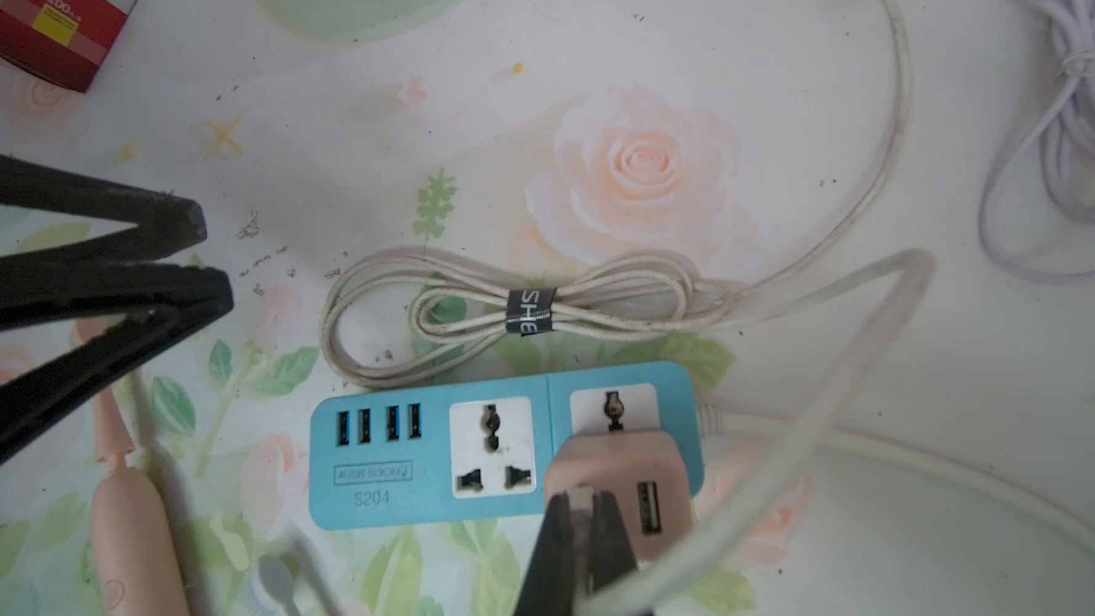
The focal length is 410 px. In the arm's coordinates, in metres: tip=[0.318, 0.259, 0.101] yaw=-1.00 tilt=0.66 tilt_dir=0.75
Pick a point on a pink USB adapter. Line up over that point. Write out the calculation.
Pink USB adapter: pixel (614, 466)
Going straight down, the gripper lands at: (592, 486)
Gap right in the picture ≈ 0.006 m
Gap up in the picture ≈ 0.006 m
Picture right, in the arm's axes = (cos(yaw), sin(yaw)) = (cos(-1.00), sin(-1.00)) = (0.540, -0.841)
Picture up, in the arm's axes = (-sin(yaw), cos(yaw)) = (0.841, 0.540)
Move = gap right · picture right + gap up · picture up = 0.006 · (0.540, -0.841) + 0.006 · (0.841, 0.540) = (0.008, -0.002) m
Target = tip + move = (0.318, 0.259) + (0.008, -0.002) = (0.326, 0.257) m
Length of the move = √(0.008² + (-0.002)²) = 0.008 m
Lined up before the move (within 0.02 m)? 0.008 < 0.02, so yes
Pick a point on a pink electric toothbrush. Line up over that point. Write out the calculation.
Pink electric toothbrush: pixel (127, 529)
Going straight down, the gripper lands at: (592, 486)
Gap right in the picture ≈ -0.218 m
Gap up in the picture ≈ -0.041 m
Picture right, in the arm's axes = (cos(yaw), sin(yaw)) = (cos(-1.00), sin(-1.00)) = (0.540, -0.841)
Picture up, in the arm's axes = (-sin(yaw), cos(yaw)) = (0.841, 0.540)
Move = gap right · picture right + gap up · picture up = -0.218 · (0.540, -0.841) + (-0.041) · (0.841, 0.540) = (-0.152, 0.161) m
Target = tip + move = (0.318, 0.259) + (-0.152, 0.161) = (0.166, 0.420) m
Length of the move = √((-0.152)² + 0.161²) = 0.221 m
Lined up before the move (within 0.02 m)? 0.221 ≥ 0.02, so no
